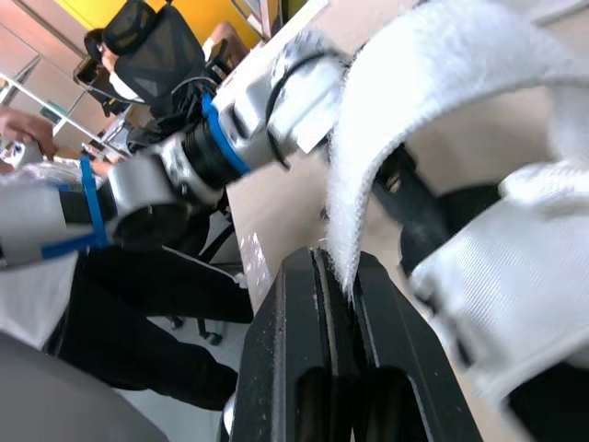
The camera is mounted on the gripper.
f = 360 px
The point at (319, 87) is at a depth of 231 mm.
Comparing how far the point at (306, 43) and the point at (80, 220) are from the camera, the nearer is the point at (306, 43).
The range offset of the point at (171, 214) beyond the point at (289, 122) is 64 mm.
